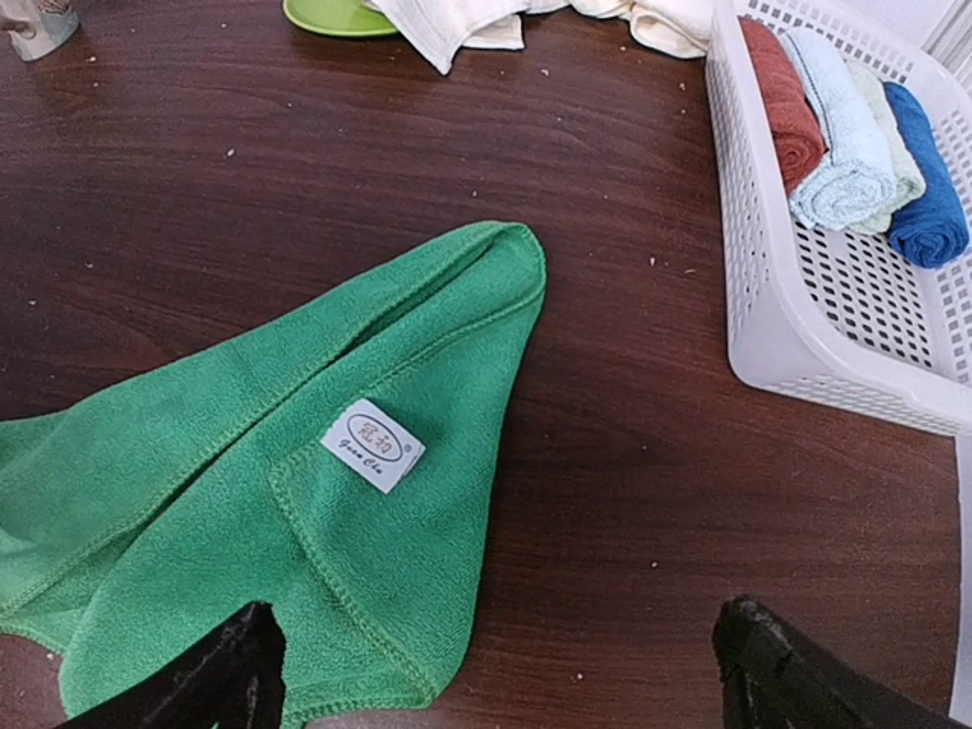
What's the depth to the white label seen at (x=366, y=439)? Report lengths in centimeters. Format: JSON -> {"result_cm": 19.0}
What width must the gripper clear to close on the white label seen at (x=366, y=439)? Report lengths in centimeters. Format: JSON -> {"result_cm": 3.4}
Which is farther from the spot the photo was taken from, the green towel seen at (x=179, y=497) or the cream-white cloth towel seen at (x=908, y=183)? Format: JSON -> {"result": "cream-white cloth towel"}
